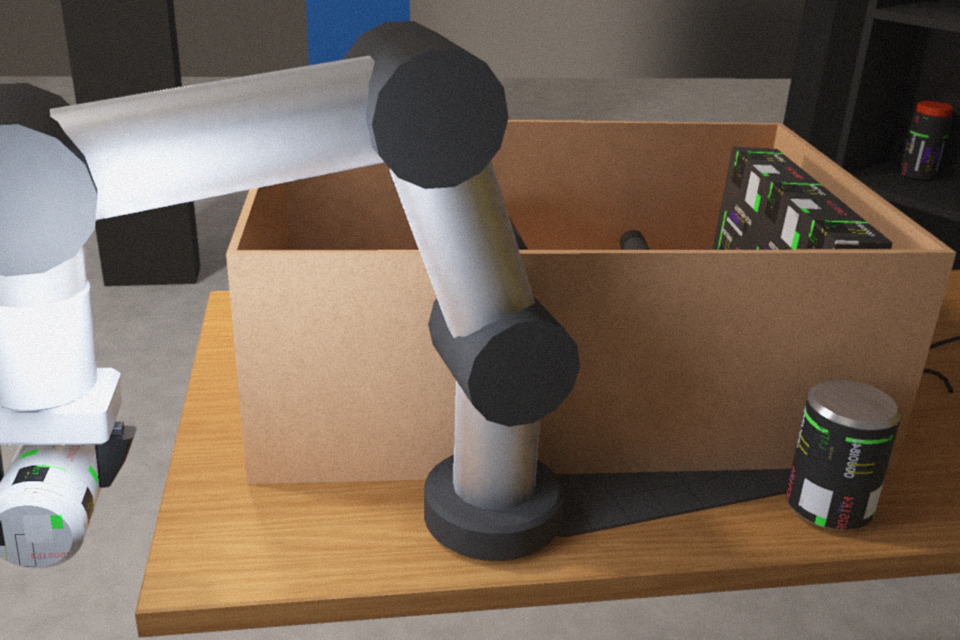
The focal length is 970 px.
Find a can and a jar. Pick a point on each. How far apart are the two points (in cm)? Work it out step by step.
Can: pixel (842, 454), depth ≈ 78.3 cm
Jar: pixel (47, 503), depth ≈ 61.0 cm
Offset in the image plane ≈ 56.7 cm
Depth offset = 78.3 − 61.0 = 17.3 cm
Straight-line distance = √(offset in the image plane² + depth offset²) = √(56.7² + 17.3²) = 59.3 cm
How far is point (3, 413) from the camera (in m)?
0.60
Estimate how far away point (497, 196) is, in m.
0.66
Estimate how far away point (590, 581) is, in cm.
76.2
